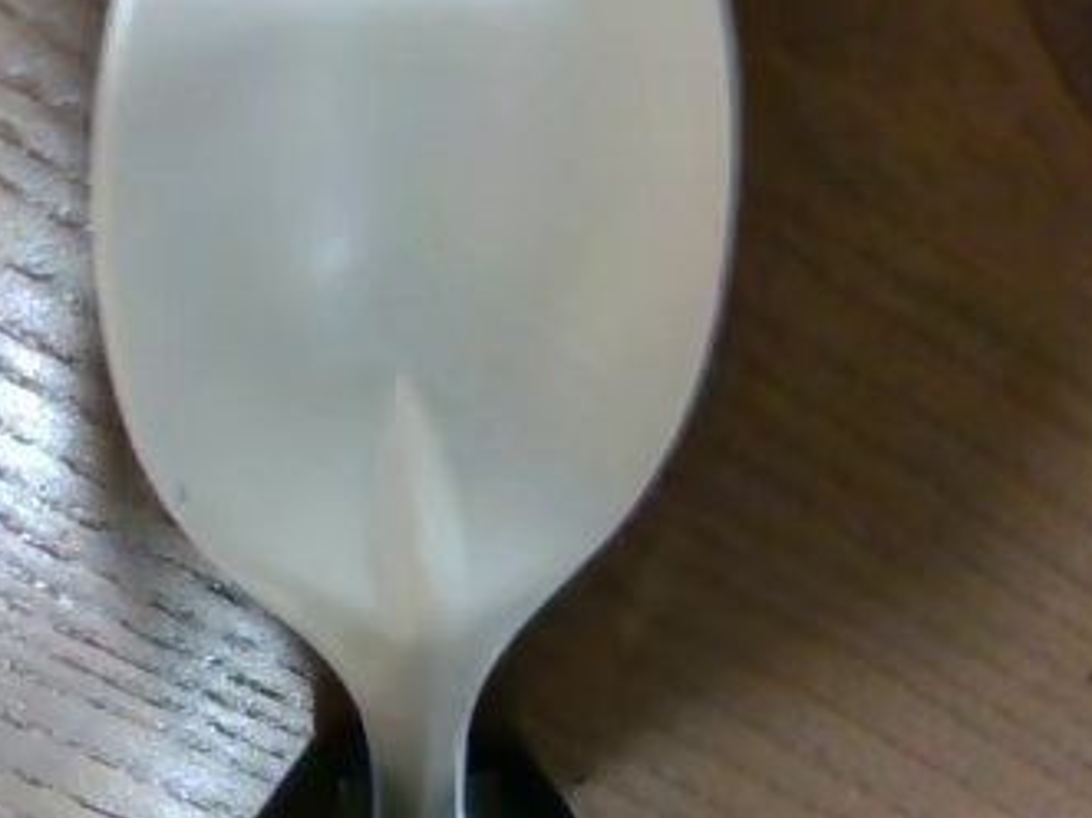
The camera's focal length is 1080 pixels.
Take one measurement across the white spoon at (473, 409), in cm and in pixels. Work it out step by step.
Actual size ~ 4.0 cm
Edge pixels: (123, 409), (684, 409)
Size in pixels = 684 - 123 = 561 px
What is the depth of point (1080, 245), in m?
0.075
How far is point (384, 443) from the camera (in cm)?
7.7
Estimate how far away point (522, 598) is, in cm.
8.2
